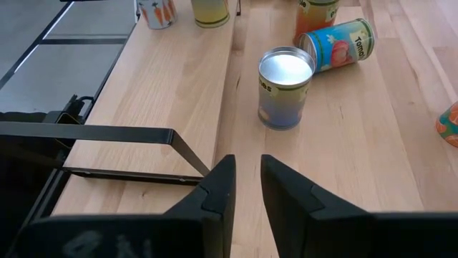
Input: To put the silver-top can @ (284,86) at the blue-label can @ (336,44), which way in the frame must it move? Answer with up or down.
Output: Up.
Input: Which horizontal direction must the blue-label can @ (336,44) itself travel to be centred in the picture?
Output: Left.
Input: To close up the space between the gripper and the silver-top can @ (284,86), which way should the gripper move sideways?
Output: Right.
